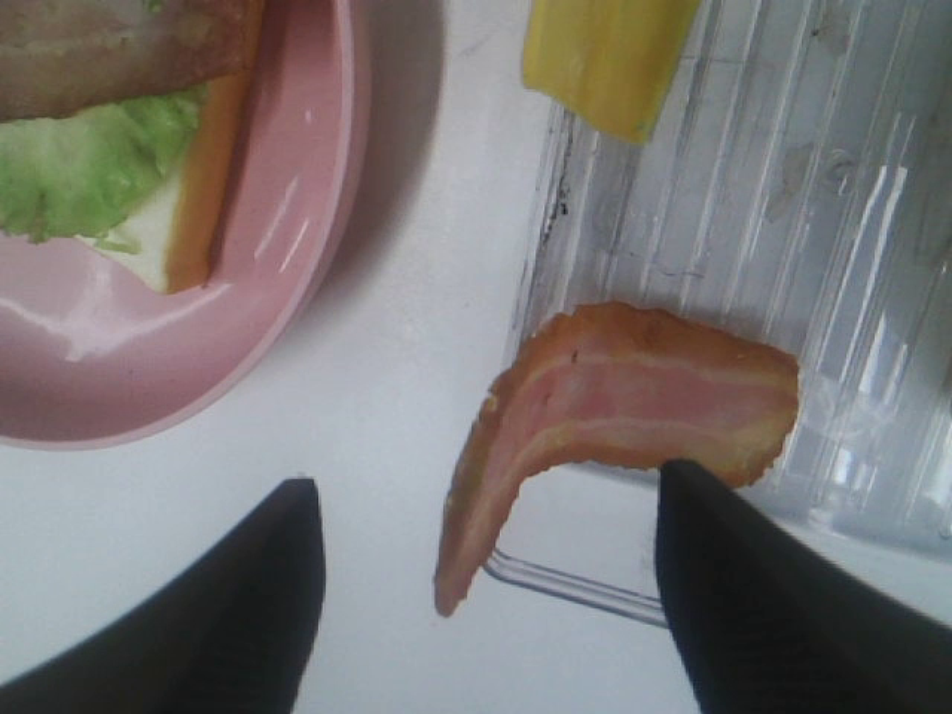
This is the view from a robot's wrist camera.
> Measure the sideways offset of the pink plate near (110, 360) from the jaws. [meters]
left by 0.111 meters
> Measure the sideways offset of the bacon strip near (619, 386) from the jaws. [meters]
right by 0.039 meters
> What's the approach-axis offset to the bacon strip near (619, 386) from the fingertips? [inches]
2.9 inches
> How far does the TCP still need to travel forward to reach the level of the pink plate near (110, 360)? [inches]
4.5 inches
